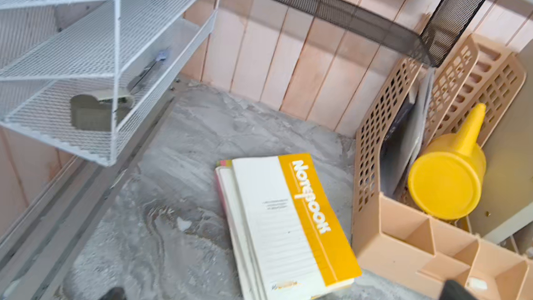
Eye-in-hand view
Depth of the lined notebook at column 296, row 260 from the viewer, in m? Answer in JSON. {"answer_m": 0.403}
Which side would I find the lined notebook at column 296, row 260 on relative to my fingers, left or right? Answer in JSON. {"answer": "right"}
